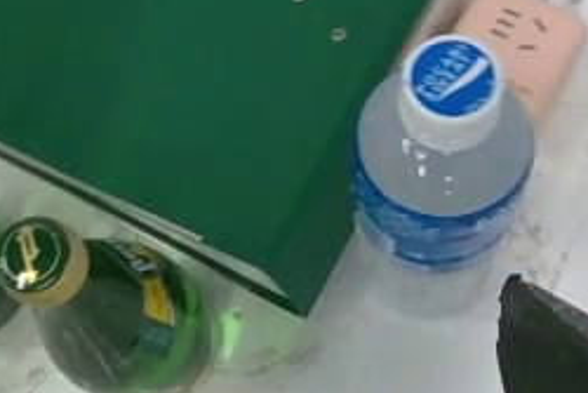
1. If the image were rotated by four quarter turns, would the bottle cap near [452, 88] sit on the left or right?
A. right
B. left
A. right
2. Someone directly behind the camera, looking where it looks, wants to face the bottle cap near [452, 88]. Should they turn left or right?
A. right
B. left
A. right
